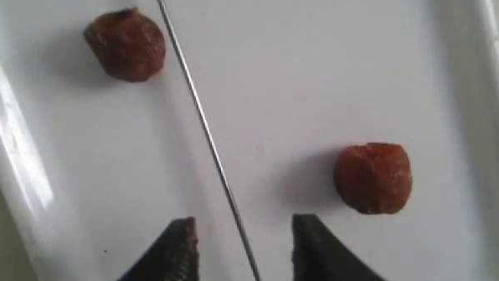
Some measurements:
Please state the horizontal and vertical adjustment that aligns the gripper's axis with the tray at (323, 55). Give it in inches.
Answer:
1.3 in to the right, then 1.8 in up
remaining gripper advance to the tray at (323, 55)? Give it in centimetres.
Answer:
about 6.2 cm
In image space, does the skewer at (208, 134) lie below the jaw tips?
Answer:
nope
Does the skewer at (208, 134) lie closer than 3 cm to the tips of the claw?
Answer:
nope
